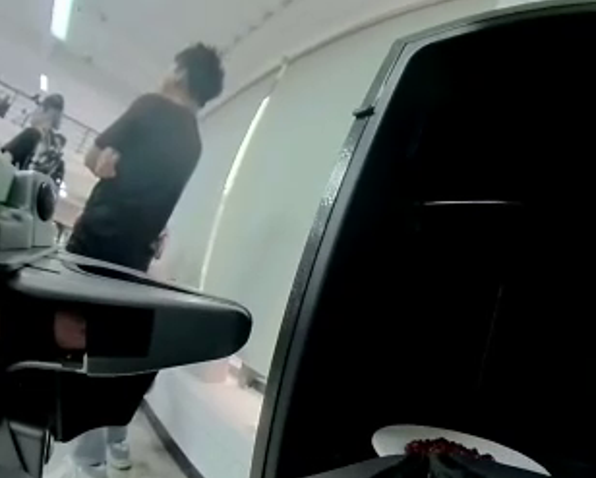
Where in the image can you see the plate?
(397, 438)

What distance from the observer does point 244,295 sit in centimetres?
146.3

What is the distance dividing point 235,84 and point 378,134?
2.876 m

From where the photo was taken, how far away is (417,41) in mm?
273

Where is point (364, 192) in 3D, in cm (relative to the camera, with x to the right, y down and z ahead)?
(5.5, -4.1, 25.3)

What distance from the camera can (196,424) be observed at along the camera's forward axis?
1270 millimetres

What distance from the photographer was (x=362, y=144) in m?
0.265

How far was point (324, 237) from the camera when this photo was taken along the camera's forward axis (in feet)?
0.814

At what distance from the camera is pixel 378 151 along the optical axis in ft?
0.854

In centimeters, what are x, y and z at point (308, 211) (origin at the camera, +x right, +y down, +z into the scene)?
(4.2, -11.4, 129.1)

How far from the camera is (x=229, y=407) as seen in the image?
122.8 centimetres

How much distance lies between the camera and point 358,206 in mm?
249
